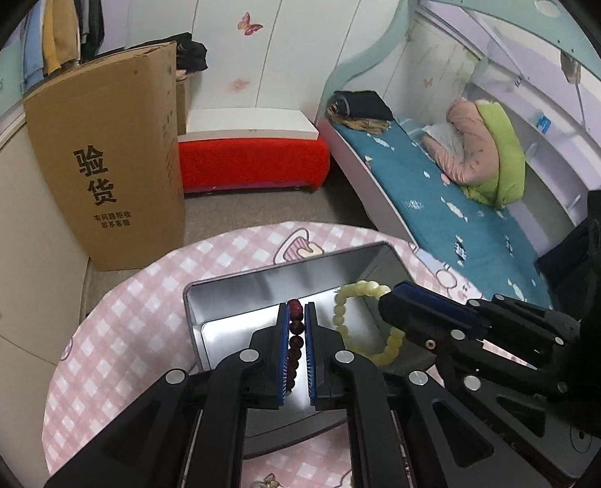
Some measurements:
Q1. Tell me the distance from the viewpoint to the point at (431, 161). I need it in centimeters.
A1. Depth: 122.6 centimeters.

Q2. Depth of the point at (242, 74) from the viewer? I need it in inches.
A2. Somewhere near 40.0 inches.

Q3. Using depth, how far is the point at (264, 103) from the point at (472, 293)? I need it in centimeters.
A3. Approximately 136.5 centimeters.

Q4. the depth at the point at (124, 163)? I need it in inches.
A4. The depth is 20.5 inches.

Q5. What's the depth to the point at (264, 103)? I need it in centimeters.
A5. Looks like 120.4 centimeters.

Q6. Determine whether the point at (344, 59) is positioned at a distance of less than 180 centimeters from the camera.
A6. Yes

